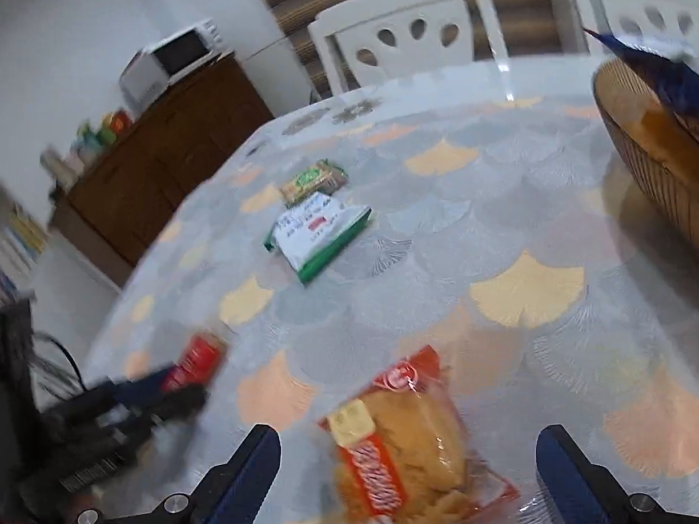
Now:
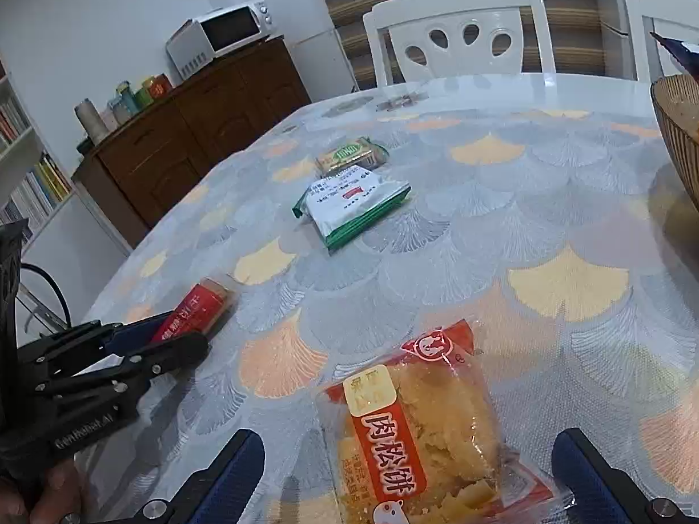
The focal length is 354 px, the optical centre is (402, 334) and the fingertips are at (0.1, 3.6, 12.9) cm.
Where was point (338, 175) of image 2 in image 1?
[302, 205]
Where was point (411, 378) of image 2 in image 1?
[386, 407]
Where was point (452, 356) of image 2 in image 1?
[417, 384]
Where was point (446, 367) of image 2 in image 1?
[413, 395]
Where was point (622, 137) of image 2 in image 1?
[574, 123]
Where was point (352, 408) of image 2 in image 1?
[338, 439]
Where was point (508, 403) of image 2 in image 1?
[479, 414]
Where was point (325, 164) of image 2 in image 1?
[289, 193]
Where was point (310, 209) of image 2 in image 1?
[280, 244]
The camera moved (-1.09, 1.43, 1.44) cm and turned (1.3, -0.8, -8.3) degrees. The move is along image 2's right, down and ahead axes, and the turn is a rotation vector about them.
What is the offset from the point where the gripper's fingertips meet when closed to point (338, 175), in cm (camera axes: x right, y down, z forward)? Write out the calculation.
Match in image 1: (302, 205)
Lens distortion: too large to triangulate
Depth ≈ 23.7 cm
Right of the camera ≈ -4.7 cm
Down from the camera ≈ -11.7 cm
From the fingertips = (right, down, depth) - fingertips = (-4.7, -11.7, 23.7) - (0.1, 3.6, 12.9) = (-4.8, -15.3, 10.8) cm
Between the fingers? no
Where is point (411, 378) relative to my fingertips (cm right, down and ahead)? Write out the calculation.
Match in image 1: (386, 407)
Lens distortion: small
Corrected for the turn = (386, 407) rotated by (-1.3, 0.8, 8.3) degrees = (380, 413)
Shift in y = 413 - 378 = 35 px
Pixels from centre = 413 - 334 = 79 px
Depth = (focal length × move down - pixels from centre × move ahead) / shift = (354 × 1.43 - 79 × 1.44) / 35 = (506.22 - 113.76) / 35 = 392.46 / 35 = 11.2 cm
Right of the camera = (x - centre x) × depth / focal length = (411 - 402) × 11.2 / 354 = 0.3 cm
Down from the camera = (y - centre y) × depth / focal length = (378 - 334) × 11.2 / 354 = 1.4 cm
From the fingertips = (right, down, depth) - fingertips = (0.3, 1.4, 11.2) - (0.1, 3.6, 12.9) = (0.2, -2.2, -1.7) cm
Between the fingers? no
